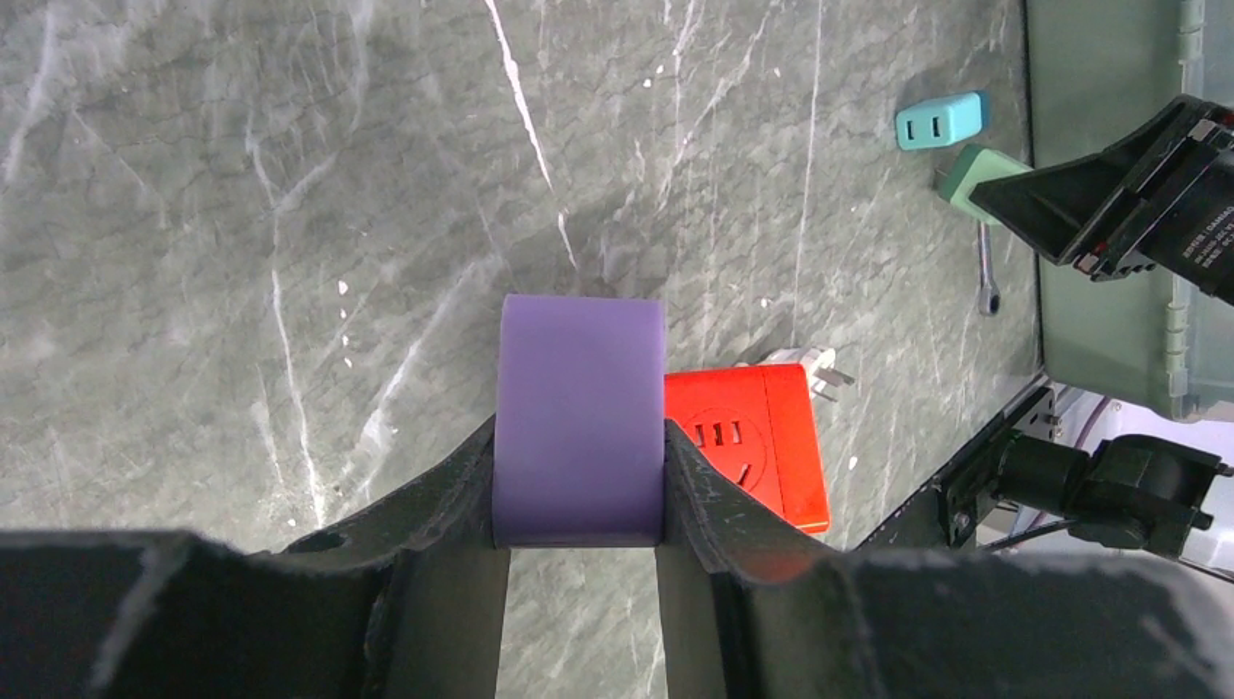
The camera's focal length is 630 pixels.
Which is nearest the camera out of the red adapter and the purple socket block? the purple socket block
need width of the teal plug near column 945, row 120
Measure in centimeters. Roughly is fine. 3cm
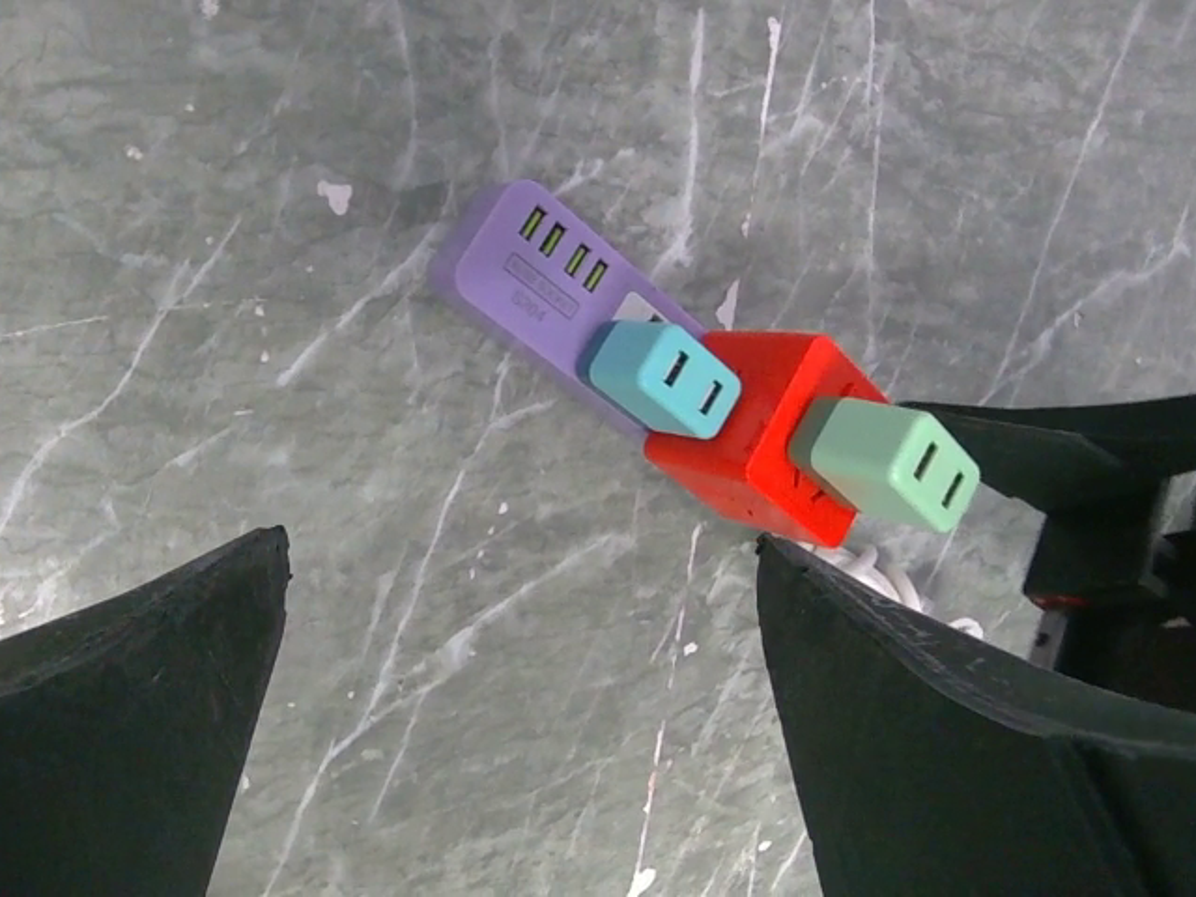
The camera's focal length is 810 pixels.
Which is nearest the camera out of the purple power strip and the socket block near column 877, row 449? the socket block
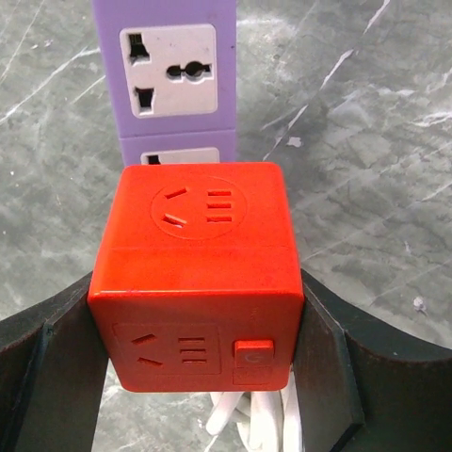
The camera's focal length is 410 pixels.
Which is nearest the camera out of the purple power strip and the red cube adapter? the red cube adapter
